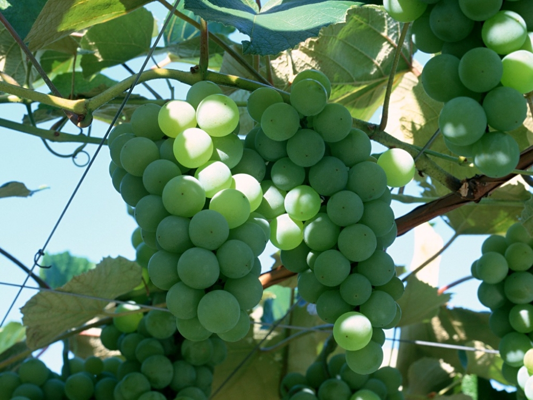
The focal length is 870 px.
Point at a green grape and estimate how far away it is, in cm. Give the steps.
Pixel: (443, 78)
Edges: (434, 56), (451, 99)
Apparent size = √((451 - 434)² + (99 - 56)²) = 46 px
Real size ≈ 2.2 cm
Distance = focal length × real size / apparent size = 870 × 2.2 / 46 = 41.6 cm
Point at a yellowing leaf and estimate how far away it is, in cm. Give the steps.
Pixel: (75, 308)
Edges: (26, 332), (138, 264)
Apparent size = √((138 - 26)² + (332 - 264)²) = 131 px
Real size ≈ 9.4 cm
Distance = focal length × real size / apparent size = 870 × 9.4 / 131 = 62.4 cm
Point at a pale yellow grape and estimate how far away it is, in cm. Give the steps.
Pixel: (176, 117)
Edges: (159, 126), (194, 109)
Apparent size = √((194 - 159)² + (126 - 109)²) = 39 px
Real size ≈ 2.0 cm
Distance = focal length × real size / apparent size = 870 × 2.0 / 39 = 44.6 cm
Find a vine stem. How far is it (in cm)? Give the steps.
Pixel: (392, 77)
Edges: (380, 130), (406, 22)
Apparent size = √((406 - 380)² + (130 - 22)²) = 111 px
Real size ≈ 6.4 cm
Distance = focal length × real size / apparent size = 870 × 6.4 / 111 = 50.2 cm
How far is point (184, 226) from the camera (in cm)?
42.1
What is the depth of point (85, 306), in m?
0.629
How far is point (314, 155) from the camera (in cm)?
44.7
